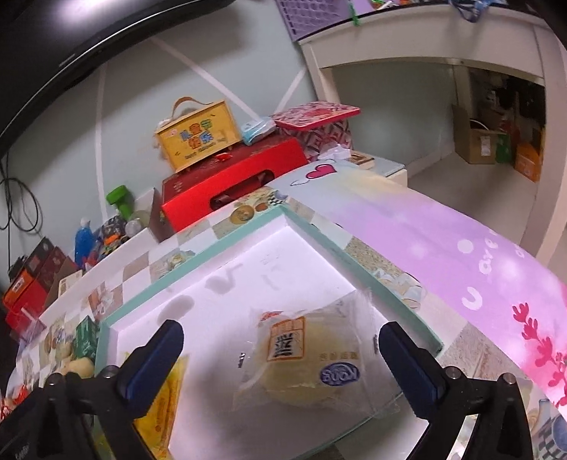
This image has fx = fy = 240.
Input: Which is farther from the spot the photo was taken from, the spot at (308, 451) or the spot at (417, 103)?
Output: That's the spot at (417, 103).
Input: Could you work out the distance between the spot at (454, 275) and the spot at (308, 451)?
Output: About 17.7 centimetres apart.
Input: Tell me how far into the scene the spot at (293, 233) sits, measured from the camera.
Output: 28.0 centimetres from the camera.
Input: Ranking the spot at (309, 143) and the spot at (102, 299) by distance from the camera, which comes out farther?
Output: The spot at (309, 143) is deeper.
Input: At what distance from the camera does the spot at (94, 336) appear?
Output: I'd estimate 23.1 centimetres.
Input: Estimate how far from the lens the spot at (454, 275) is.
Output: Around 16.3 centimetres.
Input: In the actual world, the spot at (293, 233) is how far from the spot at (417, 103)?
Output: The distance is about 119.7 centimetres.
